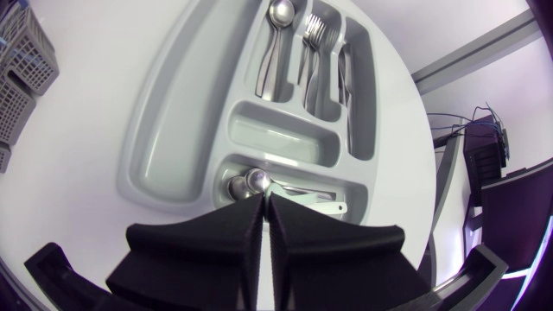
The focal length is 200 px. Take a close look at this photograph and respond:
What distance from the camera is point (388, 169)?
30.2cm

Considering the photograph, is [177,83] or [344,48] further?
[344,48]

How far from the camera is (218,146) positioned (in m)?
0.172

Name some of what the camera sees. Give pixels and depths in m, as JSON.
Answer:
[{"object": "spoon", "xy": [249, 180], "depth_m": 0.183}]

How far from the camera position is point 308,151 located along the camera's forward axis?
0.770ft

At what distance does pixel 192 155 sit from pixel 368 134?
224mm

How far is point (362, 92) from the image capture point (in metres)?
0.272

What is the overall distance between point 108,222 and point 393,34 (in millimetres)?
871

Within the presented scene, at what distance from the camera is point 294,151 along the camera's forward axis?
0.230m

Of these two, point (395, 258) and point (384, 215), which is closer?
point (395, 258)

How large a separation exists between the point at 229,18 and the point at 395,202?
419mm

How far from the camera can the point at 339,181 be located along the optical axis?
21.8 centimetres

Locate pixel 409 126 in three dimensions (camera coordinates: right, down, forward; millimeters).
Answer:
(315, -43, 359)

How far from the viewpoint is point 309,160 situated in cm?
23.4

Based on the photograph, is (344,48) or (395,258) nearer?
(395,258)

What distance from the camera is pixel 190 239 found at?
0.127ft

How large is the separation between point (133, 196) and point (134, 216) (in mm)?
42

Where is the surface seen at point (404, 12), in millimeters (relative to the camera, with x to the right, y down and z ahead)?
(442, -433, 409)
